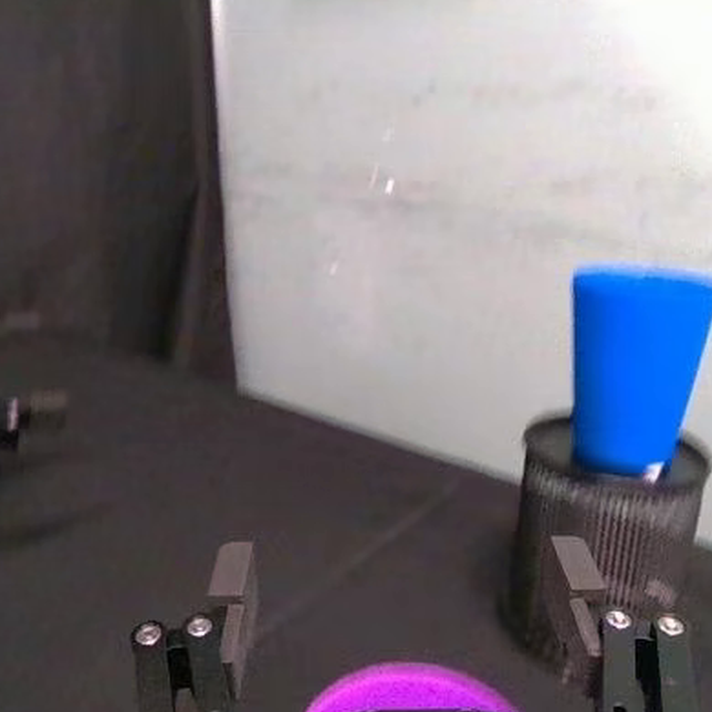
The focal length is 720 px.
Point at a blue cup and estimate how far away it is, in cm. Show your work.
Location: (639, 318)
Edges: (574, 371), (696, 371)
Size in the image = 696 - 574 = 122 px
Real size ≈ 5.0 cm
Depth = focal length × real size / size in the image = 720 × 5.0 / 122 = 29.5 cm
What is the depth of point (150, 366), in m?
0.74
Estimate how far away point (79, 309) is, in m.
0.90
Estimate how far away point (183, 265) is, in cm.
100.2
